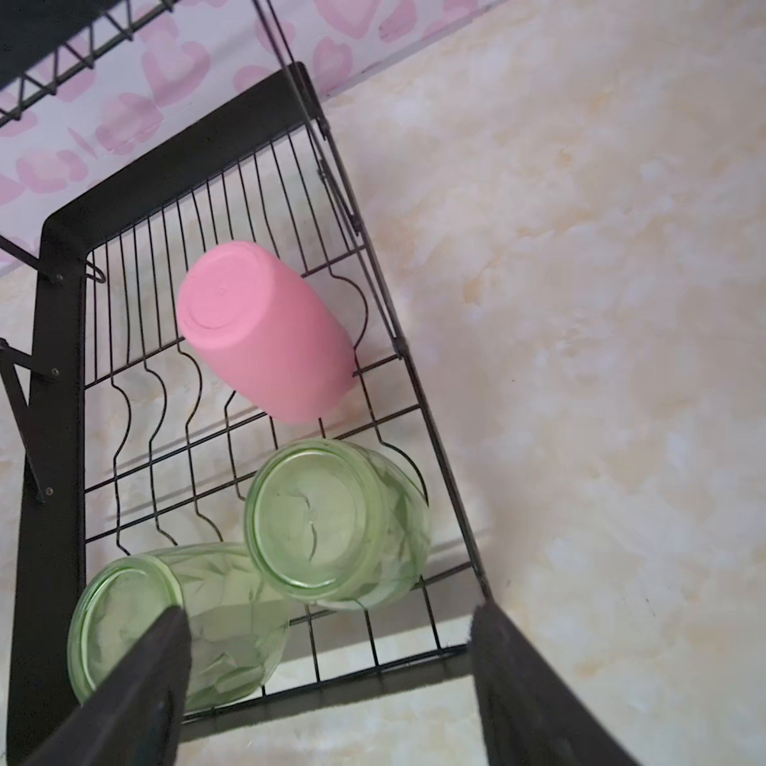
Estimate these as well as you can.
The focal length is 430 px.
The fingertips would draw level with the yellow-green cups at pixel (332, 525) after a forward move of 7.2 cm.
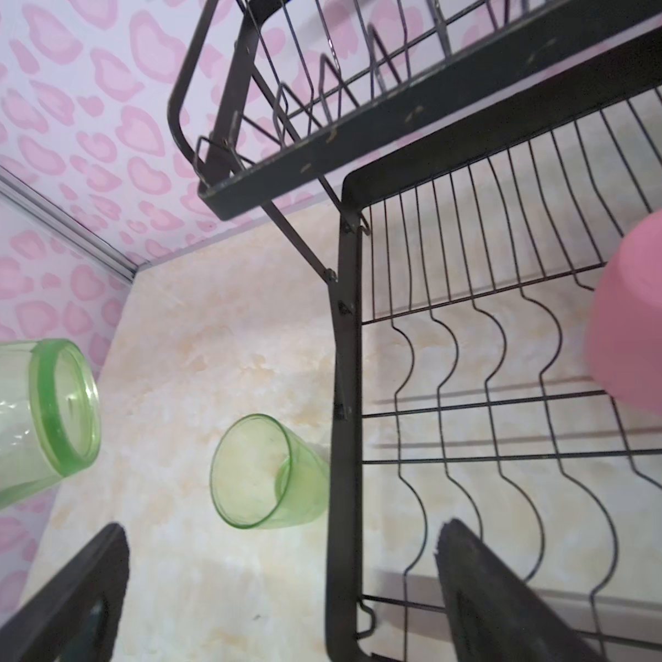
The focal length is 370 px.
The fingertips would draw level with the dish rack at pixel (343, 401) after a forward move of 18.2 cm.
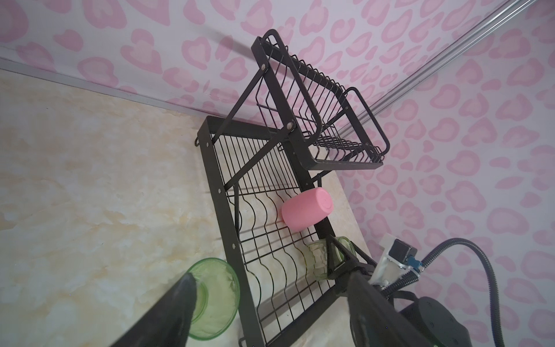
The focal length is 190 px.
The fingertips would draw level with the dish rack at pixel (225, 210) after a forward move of 22.2 cm.
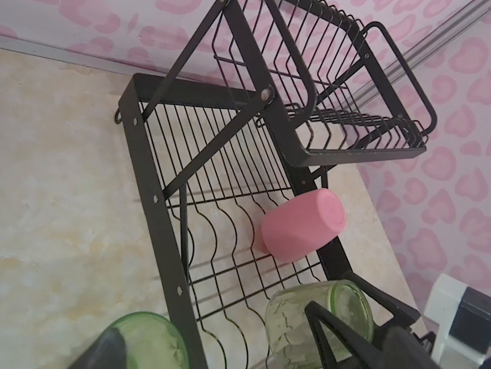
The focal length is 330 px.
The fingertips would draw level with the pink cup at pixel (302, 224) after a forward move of 29.1 cm.
